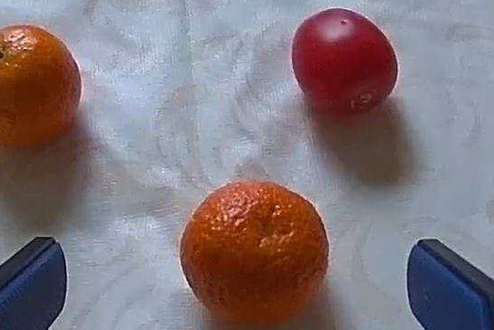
**Which horizontal direction in the frame leads the mandarin to the red tomato near x=344, y=60?**
right

**Judging by the image, which way, down or up, should the red tomato near x=344, y=60 go to reach the mandarin?**
down

**Would the gripper, opening to 4 cm, be too small for the red tomato near x=344, y=60?**
no

